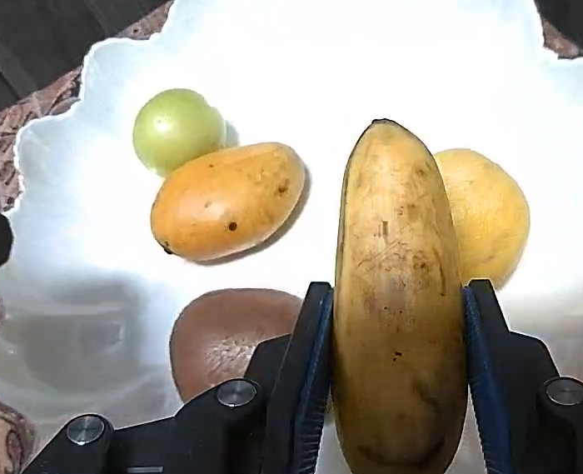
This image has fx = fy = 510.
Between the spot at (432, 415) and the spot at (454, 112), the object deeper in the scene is the spot at (454, 112).
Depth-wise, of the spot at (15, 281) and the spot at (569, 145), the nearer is the spot at (569, 145).
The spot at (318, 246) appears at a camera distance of 23cm.
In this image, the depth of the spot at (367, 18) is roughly 24cm.
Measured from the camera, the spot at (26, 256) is 23cm away.
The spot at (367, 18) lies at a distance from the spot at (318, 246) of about 12cm.
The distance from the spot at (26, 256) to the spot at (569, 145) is 25cm.
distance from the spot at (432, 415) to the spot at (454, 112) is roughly 16cm
